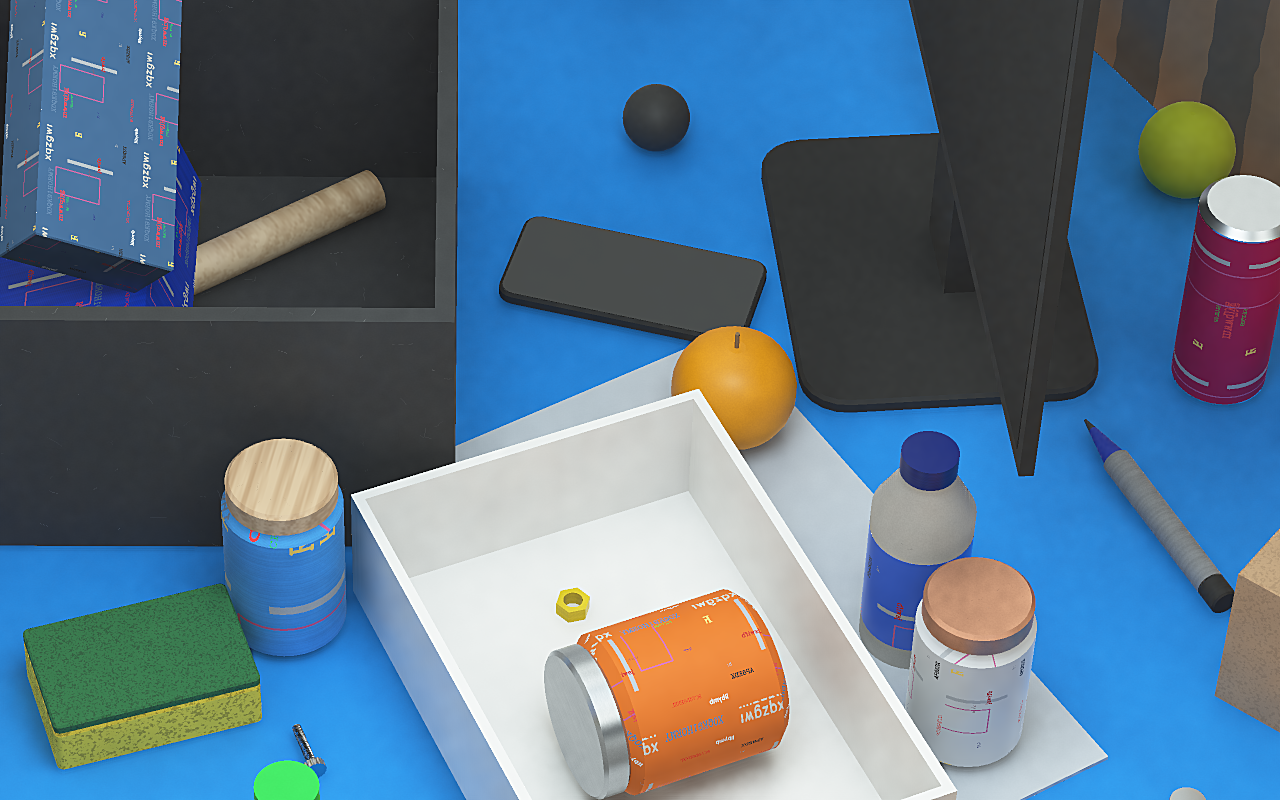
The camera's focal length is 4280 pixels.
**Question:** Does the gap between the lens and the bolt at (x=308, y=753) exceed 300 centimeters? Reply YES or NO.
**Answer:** NO.

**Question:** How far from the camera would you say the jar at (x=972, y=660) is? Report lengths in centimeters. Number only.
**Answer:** 214

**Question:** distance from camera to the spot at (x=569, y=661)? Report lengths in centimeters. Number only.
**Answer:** 214

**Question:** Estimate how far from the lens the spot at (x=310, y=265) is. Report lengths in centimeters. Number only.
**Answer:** 245

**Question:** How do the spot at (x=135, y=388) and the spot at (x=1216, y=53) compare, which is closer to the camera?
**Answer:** spot at (x=135, y=388)

